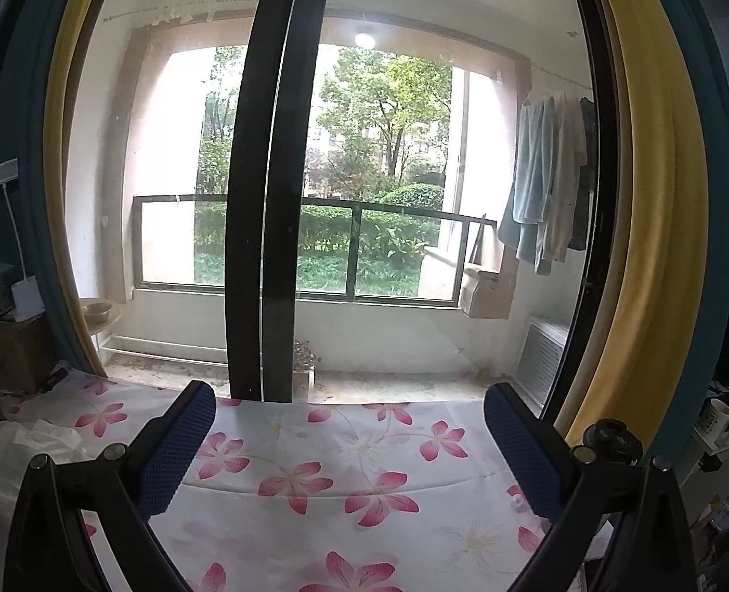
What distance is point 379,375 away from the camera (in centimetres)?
215.3

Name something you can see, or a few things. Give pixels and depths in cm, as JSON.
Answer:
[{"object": "bare sheet", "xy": [332, 479], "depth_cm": 40.8}]

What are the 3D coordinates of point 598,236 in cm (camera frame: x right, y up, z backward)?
(55.9, 14.0, -60.7)

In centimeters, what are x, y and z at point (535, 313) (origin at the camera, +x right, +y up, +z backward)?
(125.6, -12.9, -211.2)

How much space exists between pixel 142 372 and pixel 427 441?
189.6cm

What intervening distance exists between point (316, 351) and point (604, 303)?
1.71 meters

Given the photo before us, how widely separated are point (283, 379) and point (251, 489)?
11.06 inches

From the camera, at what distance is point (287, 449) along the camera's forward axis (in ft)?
1.50

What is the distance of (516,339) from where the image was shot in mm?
2180

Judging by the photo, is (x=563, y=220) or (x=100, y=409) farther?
(x=563, y=220)

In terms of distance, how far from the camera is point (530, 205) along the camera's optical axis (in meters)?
1.22

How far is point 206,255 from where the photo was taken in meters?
1.85

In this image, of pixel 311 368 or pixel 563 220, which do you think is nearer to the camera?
pixel 563 220

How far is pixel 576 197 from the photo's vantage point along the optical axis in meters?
1.09

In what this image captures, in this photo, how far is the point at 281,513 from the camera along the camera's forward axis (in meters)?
0.33

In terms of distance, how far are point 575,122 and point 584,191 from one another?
0.30 metres

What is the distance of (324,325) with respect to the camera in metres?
1.99

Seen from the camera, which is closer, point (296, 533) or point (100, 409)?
point (296, 533)
